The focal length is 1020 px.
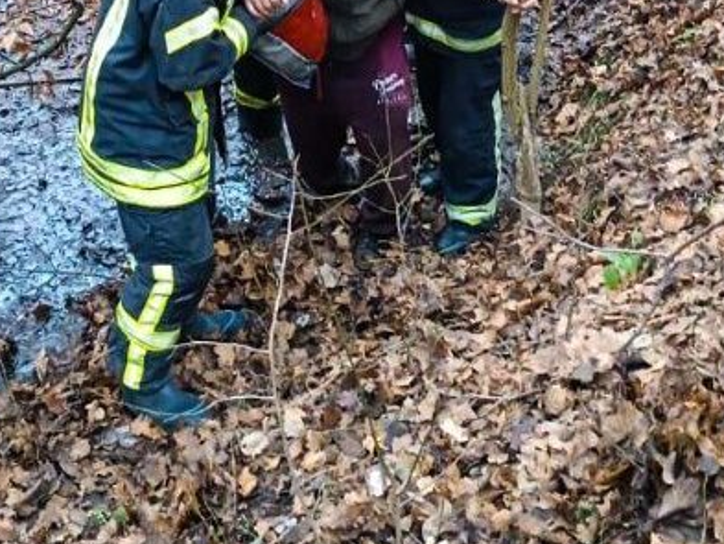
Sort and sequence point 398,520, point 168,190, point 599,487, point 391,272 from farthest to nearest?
point 391,272 > point 168,190 > point 599,487 > point 398,520

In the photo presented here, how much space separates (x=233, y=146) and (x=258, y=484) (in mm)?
3001

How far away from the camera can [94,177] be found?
4819 millimetres

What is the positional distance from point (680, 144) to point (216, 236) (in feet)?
9.12

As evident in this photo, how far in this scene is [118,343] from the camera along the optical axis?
552 cm

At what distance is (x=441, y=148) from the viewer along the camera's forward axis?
5817mm

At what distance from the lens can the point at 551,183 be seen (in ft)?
20.6

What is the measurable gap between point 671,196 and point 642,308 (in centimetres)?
104

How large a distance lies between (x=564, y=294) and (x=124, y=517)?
7.93 ft

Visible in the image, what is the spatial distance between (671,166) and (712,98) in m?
0.70

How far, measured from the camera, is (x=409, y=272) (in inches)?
228

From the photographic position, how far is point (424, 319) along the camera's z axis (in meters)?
5.44

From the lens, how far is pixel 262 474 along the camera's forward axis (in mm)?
4816

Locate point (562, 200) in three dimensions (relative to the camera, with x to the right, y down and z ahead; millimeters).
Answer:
(1176, -425, 6052)

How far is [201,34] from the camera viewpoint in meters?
4.31

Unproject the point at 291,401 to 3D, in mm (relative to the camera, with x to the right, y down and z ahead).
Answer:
(-353, 644, 5123)

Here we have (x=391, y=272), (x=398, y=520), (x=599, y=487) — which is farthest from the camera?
(x=391, y=272)

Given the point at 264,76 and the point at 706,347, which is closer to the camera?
the point at 706,347

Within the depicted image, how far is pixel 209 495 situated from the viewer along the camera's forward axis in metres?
4.82

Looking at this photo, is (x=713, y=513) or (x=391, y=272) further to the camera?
(x=391, y=272)

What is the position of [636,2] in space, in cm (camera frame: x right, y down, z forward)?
(204, -201, 767)

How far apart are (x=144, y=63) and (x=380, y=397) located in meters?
1.93

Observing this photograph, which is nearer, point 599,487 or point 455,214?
point 599,487
